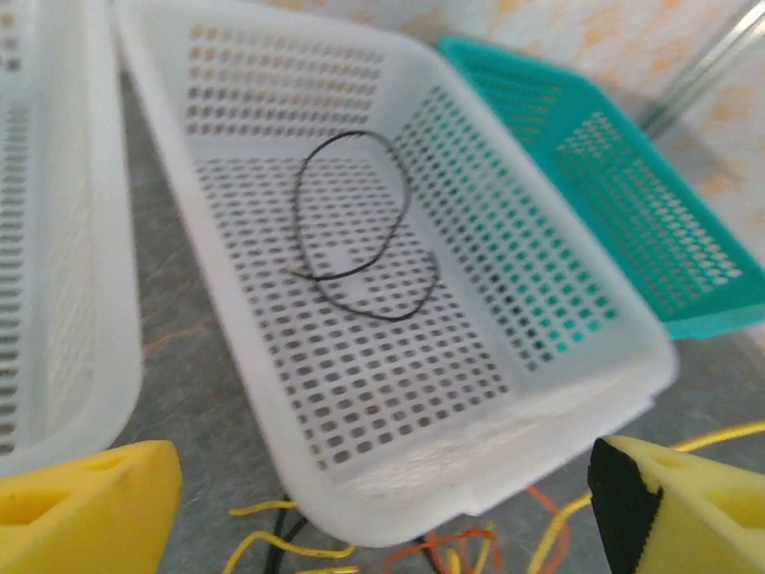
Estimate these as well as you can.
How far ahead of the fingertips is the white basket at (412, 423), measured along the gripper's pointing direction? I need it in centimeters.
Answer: about 16.6cm
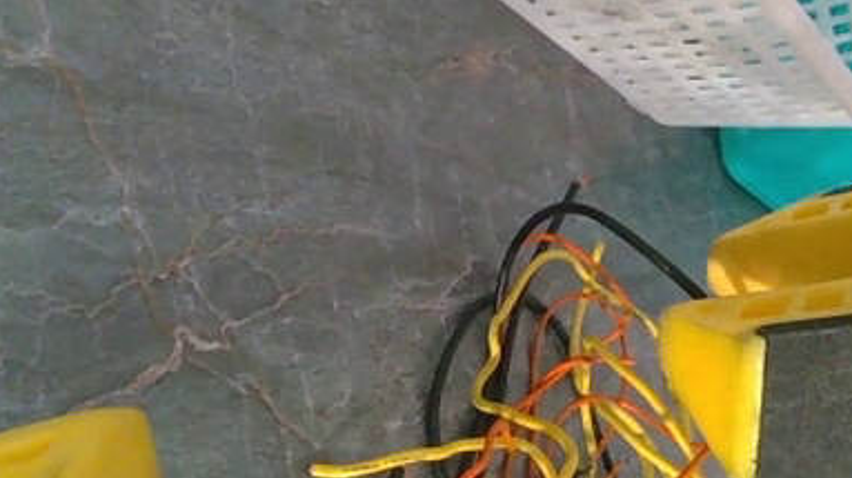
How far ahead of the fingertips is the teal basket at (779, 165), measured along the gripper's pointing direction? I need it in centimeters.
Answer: about 33.2cm
